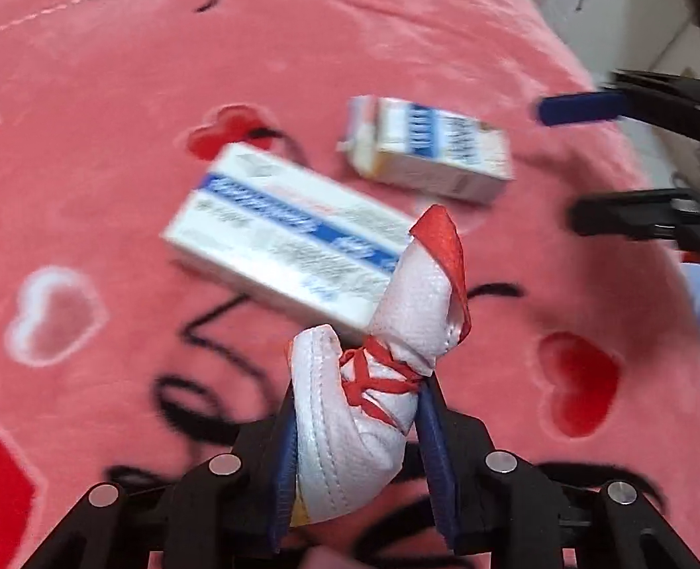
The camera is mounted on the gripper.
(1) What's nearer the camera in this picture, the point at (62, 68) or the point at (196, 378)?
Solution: point at (196, 378)
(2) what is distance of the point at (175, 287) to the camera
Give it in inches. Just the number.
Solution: 6.4
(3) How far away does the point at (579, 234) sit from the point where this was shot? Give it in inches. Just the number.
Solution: 5.6
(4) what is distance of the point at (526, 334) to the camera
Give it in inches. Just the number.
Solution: 7.2
